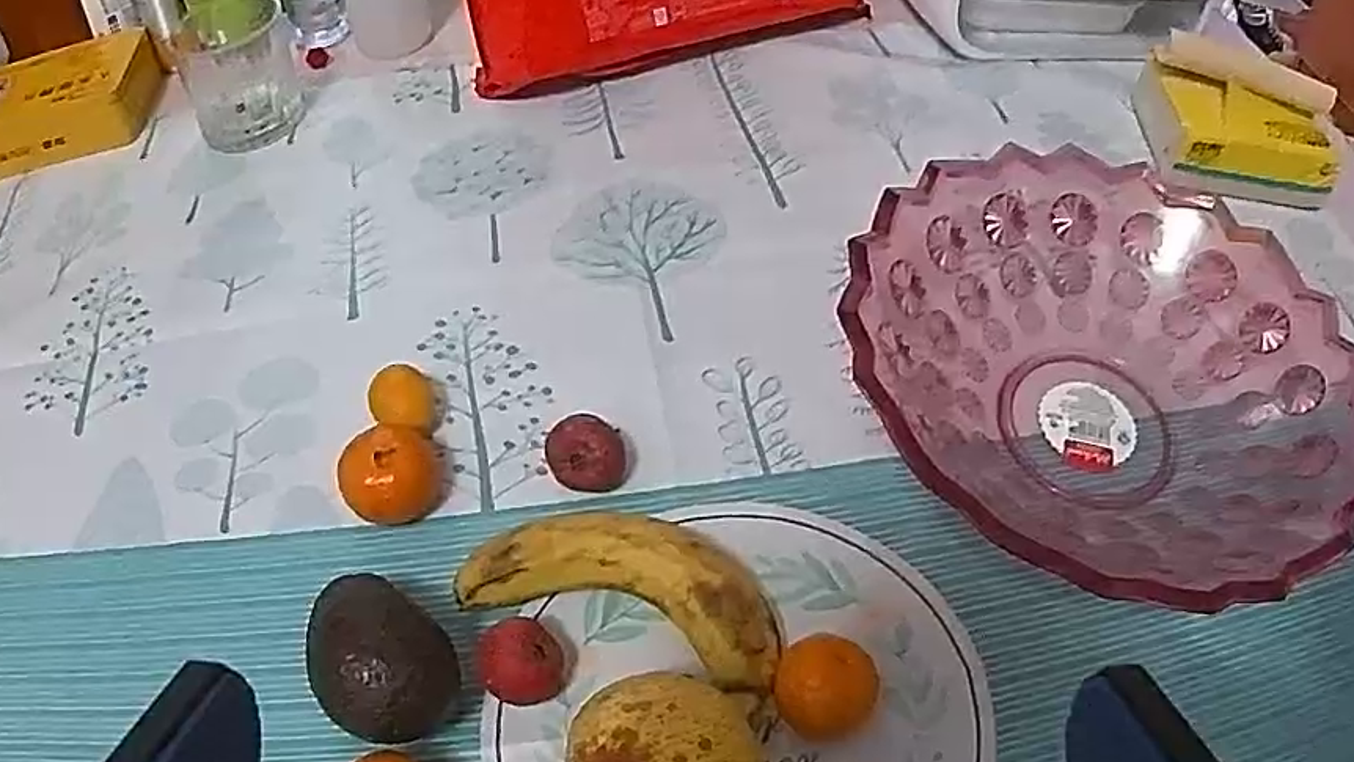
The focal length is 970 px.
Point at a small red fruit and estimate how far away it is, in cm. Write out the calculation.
Position in the image: (520, 659)
Endpoints: (488, 626), (558, 696)
Size in the image = √((558 − 488)² + (696 − 626)²) = 99 px
Actual size ≈ 3.8 cm
Distance from the camera = focal length × actual size / size in the image = 970 × 3.8 / 99 = 37.2 cm
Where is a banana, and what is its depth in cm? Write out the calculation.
Position in the image: (657, 574)
Endpoints: (489, 540), (779, 633)
Size in the image = √((779 − 489)² + (633 − 540)²) = 305 px
Actual size ≈ 12.3 cm
Distance from the camera = focal length × actual size / size in the image = 970 × 12.3 / 305 = 39.1 cm
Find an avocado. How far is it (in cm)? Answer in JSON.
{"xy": [376, 659], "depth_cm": 33.0}
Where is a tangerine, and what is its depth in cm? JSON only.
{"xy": [827, 684], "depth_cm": 34.4}
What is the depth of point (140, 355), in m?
0.492
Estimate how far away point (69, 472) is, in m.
0.442
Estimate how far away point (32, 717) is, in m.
0.357
